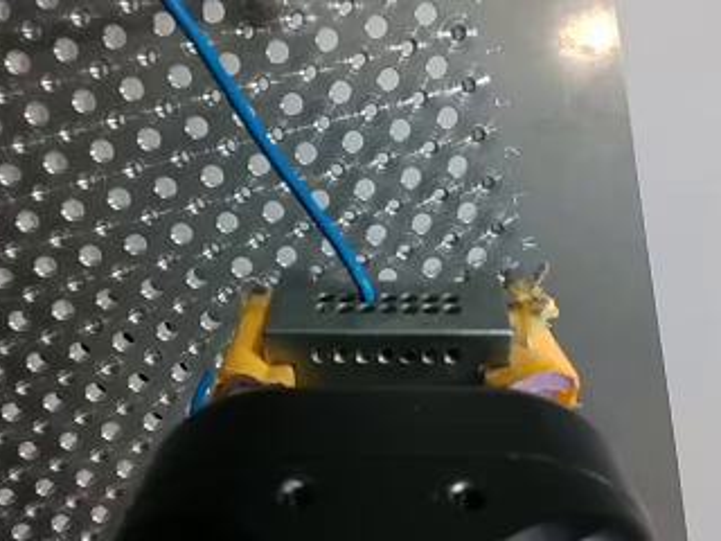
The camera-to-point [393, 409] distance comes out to 0.084m.
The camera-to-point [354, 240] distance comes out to 0.292m.
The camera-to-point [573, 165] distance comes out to 0.282m.
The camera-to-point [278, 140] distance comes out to 0.280m.
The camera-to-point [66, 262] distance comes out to 0.296m.
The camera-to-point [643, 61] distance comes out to 0.280m.
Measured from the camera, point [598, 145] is 0.280m away.
